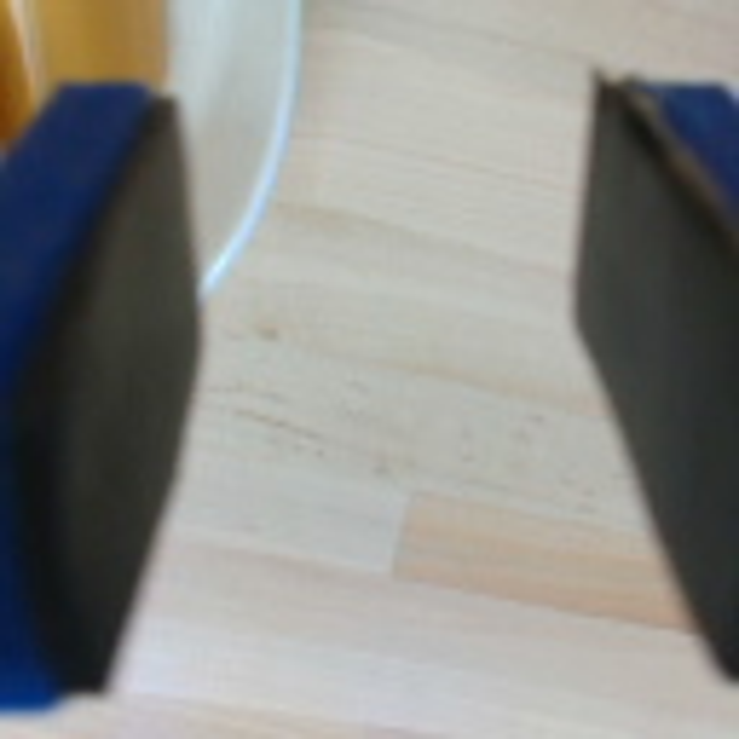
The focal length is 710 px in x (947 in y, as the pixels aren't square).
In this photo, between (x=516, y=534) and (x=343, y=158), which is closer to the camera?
(x=343, y=158)

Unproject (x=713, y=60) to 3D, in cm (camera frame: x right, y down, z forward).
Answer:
(8.5, -5.7, 17.8)

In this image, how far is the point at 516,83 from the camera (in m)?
0.179

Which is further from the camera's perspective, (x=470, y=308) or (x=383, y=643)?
(x=383, y=643)

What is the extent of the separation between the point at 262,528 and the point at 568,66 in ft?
0.498

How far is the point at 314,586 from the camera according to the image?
0.883ft

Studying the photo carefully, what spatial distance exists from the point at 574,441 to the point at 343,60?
0.405 ft

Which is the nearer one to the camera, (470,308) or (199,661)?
(470,308)

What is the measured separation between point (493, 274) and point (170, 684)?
0.620ft

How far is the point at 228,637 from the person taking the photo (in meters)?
0.283

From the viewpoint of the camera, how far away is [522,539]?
26.1cm

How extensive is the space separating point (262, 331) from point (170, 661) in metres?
0.131

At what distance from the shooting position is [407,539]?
25.9 centimetres

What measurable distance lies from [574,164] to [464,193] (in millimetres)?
29

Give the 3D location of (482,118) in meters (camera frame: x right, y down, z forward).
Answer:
(0.028, -0.048, 0.183)

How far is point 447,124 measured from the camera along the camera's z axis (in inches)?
7.21

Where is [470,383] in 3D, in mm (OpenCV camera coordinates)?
(32, 4, 225)

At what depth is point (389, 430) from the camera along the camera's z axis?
23.3cm

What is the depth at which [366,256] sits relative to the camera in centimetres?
20.1

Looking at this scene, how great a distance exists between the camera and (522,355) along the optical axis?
0.220 m
